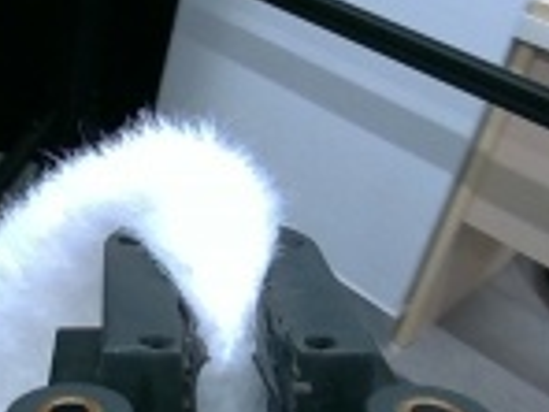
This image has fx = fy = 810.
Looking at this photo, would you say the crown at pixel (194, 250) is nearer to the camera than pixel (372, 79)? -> yes
